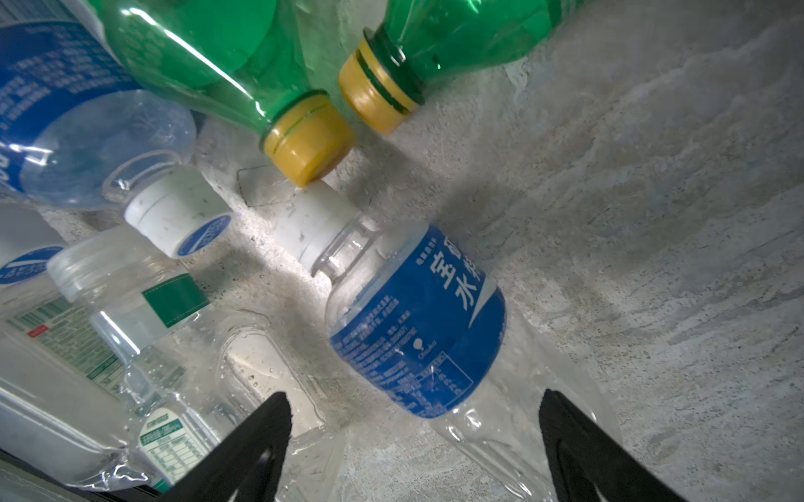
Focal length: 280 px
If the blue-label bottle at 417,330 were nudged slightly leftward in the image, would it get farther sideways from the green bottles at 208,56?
No
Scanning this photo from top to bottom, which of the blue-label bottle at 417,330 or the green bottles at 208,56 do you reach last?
The blue-label bottle
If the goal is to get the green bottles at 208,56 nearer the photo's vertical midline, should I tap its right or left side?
Left
